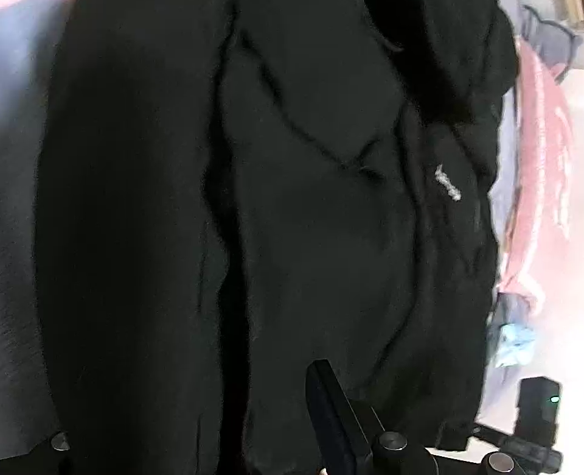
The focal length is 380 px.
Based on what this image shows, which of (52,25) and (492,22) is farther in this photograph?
(492,22)

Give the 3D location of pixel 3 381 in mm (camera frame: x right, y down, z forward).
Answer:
(-96, 48, 92)

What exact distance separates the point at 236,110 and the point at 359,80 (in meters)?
0.111

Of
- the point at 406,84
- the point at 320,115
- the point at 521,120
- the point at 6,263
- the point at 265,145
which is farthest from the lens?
the point at 521,120

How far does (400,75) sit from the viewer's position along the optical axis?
10.76 inches

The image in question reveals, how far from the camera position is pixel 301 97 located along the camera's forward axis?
18.7cm

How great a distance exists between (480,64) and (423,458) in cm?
29.4

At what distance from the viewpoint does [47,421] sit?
0.338ft

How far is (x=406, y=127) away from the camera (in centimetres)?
28.7

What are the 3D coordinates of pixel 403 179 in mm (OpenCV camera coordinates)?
(88, -46, 285)

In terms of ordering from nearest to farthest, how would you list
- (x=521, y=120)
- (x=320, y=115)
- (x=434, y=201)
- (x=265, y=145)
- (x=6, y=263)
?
(x=6, y=263), (x=265, y=145), (x=320, y=115), (x=434, y=201), (x=521, y=120)

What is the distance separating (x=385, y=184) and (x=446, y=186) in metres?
0.126

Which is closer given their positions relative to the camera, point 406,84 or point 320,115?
point 320,115

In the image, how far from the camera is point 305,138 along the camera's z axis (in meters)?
0.192

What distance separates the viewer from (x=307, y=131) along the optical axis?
7.47 inches

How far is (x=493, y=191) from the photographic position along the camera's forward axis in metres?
0.599

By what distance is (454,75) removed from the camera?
23.5 cm

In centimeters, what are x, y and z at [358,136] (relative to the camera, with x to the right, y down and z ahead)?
(4.3, -6.3, 22.6)

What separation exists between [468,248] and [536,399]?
0.205 meters

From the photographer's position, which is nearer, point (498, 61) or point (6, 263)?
point (6, 263)

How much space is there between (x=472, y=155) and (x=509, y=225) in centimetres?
39.3

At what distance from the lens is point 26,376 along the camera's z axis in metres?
0.098

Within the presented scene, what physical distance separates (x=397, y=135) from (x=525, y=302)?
0.685 meters
